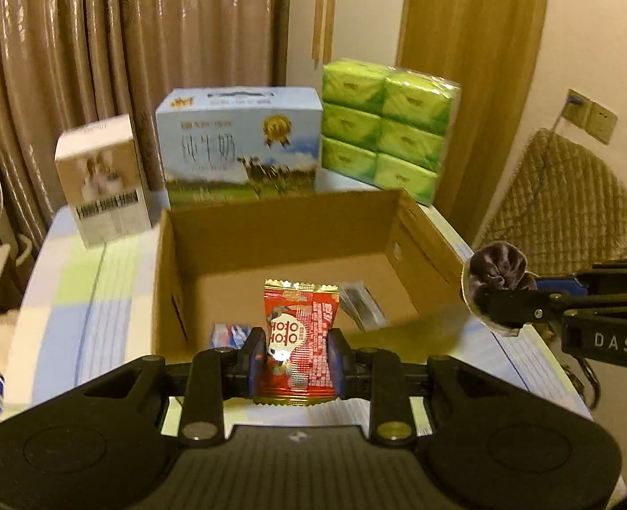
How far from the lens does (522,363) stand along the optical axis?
0.405 meters

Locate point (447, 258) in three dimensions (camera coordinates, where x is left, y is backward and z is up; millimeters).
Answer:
(-162, -382, -4)

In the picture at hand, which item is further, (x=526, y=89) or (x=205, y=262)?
(x=526, y=89)

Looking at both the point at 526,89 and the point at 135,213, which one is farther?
the point at 526,89

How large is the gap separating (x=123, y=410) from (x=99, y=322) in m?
0.427

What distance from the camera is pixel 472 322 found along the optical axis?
457 mm

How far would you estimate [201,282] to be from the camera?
1.529 feet

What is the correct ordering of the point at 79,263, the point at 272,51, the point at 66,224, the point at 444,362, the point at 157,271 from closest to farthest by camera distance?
1. the point at 444,362
2. the point at 157,271
3. the point at 79,263
4. the point at 66,224
5. the point at 272,51

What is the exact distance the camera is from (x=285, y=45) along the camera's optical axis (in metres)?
1.207

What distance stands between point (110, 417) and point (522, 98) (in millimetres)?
1106

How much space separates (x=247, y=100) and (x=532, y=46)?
83.0cm

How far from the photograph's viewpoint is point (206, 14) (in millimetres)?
993

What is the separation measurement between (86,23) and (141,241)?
3.525 ft

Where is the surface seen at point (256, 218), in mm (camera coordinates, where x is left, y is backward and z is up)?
(75, -429, 47)

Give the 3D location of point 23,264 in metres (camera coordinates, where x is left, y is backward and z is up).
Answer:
(1.299, -1.075, -0.043)

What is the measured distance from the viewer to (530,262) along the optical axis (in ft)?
2.677

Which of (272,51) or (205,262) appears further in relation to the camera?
(272,51)

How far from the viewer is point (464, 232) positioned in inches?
42.95

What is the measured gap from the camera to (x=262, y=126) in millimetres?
499

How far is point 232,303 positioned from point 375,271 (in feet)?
0.735

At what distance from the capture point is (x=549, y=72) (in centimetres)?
66.9

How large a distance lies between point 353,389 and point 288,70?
1.399 meters

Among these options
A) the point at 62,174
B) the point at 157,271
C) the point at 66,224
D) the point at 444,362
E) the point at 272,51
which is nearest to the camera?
the point at 444,362
